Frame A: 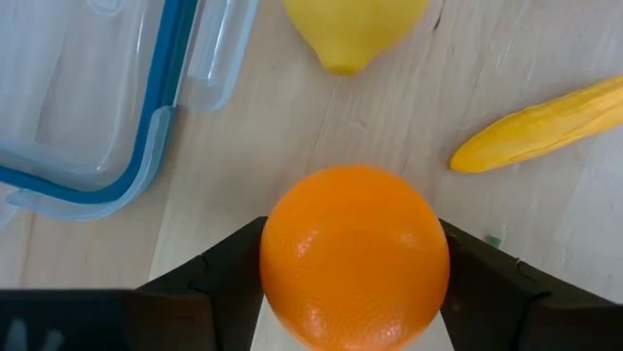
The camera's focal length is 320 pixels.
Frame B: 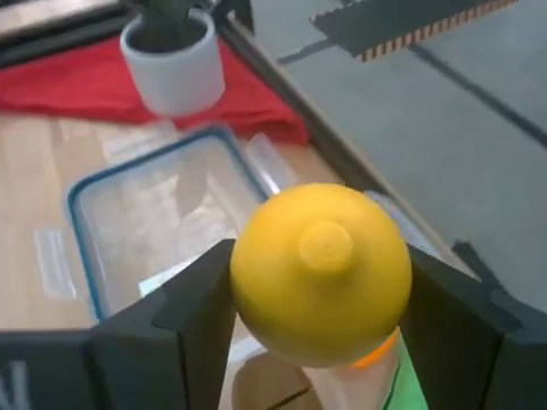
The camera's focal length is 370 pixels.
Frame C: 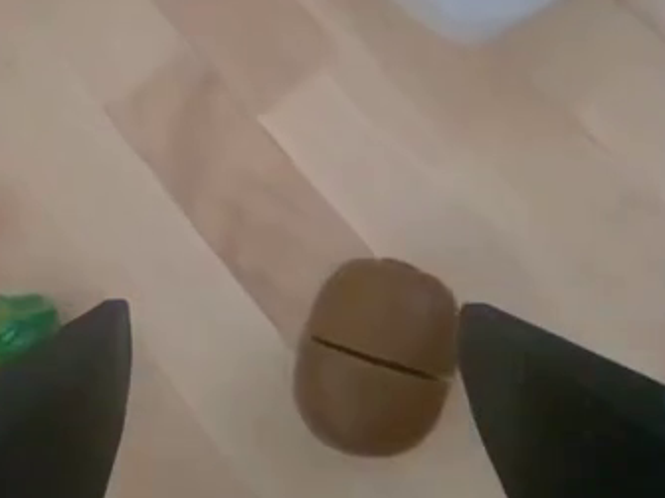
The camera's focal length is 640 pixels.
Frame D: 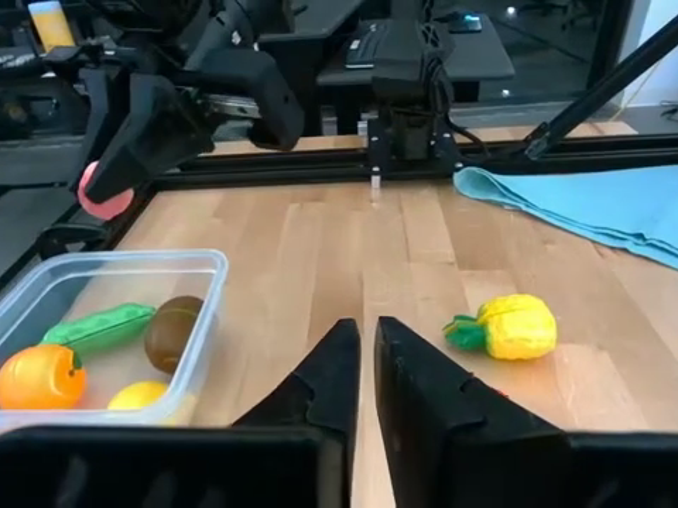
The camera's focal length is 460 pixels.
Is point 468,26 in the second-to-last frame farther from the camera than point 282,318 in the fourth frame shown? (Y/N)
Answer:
N
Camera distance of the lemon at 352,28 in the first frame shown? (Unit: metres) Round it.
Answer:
0.07 meters
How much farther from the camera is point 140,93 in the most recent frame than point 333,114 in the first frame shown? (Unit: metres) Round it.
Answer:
0.16 meters
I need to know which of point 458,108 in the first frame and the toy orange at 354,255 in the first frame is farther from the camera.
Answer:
point 458,108 in the first frame
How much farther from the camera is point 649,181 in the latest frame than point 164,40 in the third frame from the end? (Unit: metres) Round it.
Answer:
0.16 meters
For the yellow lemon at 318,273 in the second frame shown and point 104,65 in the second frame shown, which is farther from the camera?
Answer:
point 104,65 in the second frame shown
